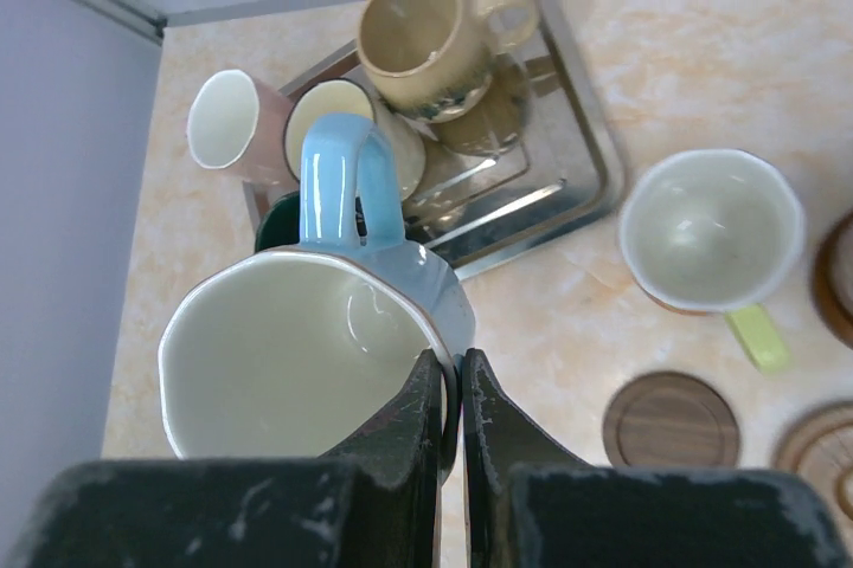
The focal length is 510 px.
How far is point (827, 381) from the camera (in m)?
0.33
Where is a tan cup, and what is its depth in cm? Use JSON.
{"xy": [453, 38], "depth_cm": 35.1}
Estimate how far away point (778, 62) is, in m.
0.35
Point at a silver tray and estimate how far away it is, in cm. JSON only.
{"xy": [526, 184], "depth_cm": 41.6}
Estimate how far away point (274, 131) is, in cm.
40.2
